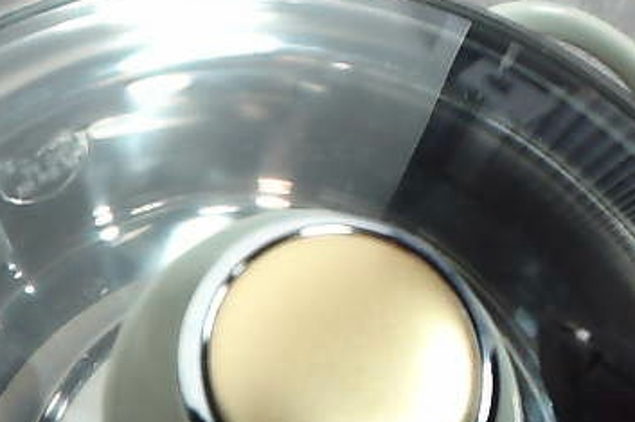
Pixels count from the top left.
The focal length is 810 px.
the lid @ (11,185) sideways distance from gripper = 65 mm left.
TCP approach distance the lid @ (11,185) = 78 mm.
